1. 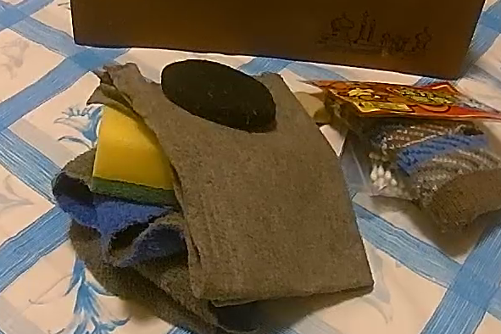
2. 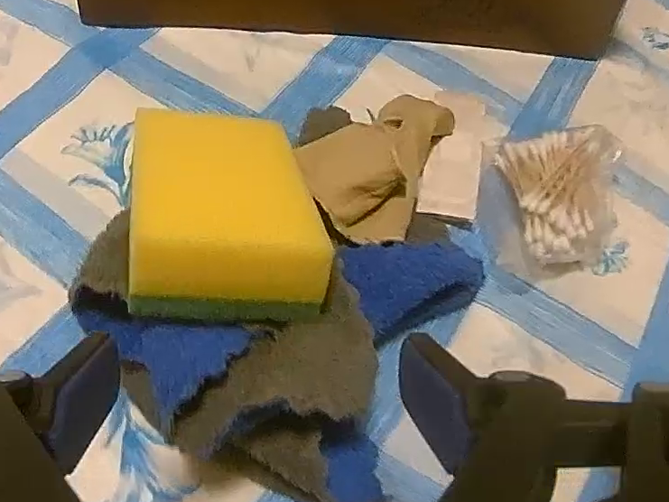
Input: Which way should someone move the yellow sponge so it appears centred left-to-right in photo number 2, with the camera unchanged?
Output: right
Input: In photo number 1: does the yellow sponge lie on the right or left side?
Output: left
